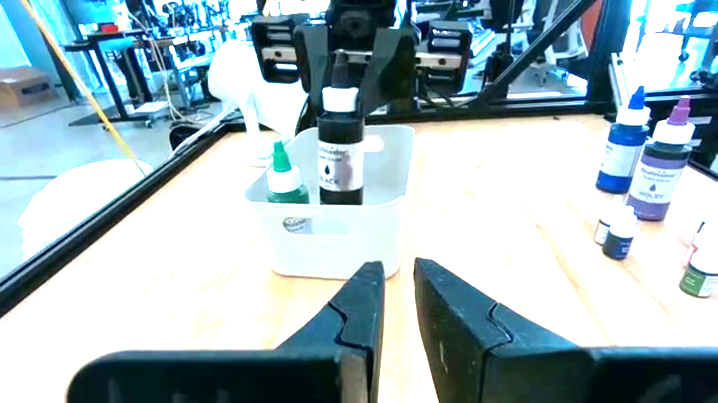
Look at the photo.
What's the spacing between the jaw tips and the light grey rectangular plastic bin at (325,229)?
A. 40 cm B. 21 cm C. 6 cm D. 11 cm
B
